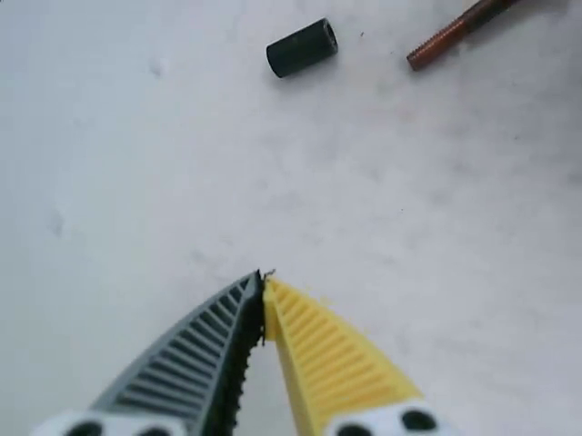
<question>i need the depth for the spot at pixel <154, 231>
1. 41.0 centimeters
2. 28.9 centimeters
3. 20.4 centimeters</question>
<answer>2</answer>
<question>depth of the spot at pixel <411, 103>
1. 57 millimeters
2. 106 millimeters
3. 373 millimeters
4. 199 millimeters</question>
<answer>4</answer>
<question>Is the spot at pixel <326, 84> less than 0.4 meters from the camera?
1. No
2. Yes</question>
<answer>2</answer>
